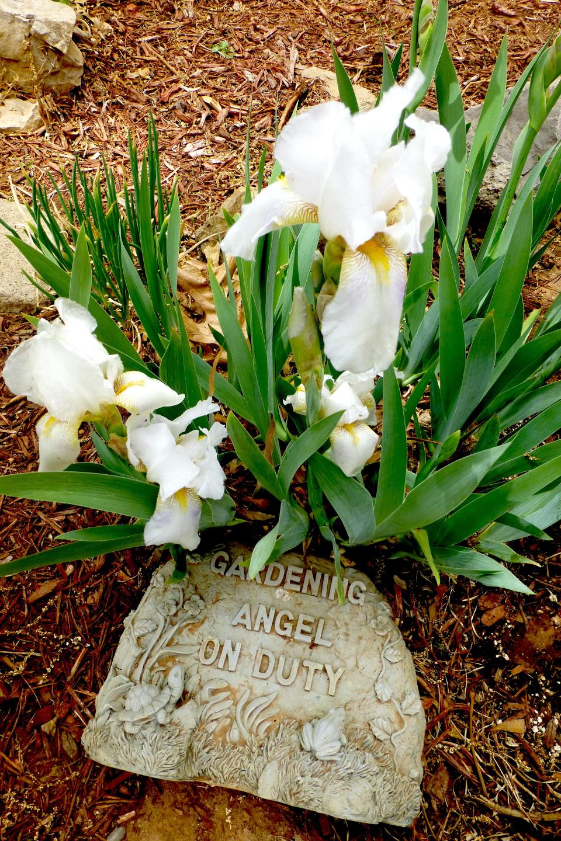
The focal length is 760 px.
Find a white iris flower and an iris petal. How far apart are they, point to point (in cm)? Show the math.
White iris flower: at (356, 212), depth ~ 36.8 cm
Iris petal: at (266, 218), depth ~ 38.5 cm
Difference in the image plane ~ 4.3 cm
Depth difference = 38.5 - 36.8 = 1.7 cm
Distance = sqrt(difference in the image plane**2 + depth difference**2) = sqrt(4.3**2 + 1.7**2) = 4.6 cm
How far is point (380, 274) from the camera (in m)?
0.379
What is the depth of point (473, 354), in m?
0.529
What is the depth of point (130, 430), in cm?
46.0
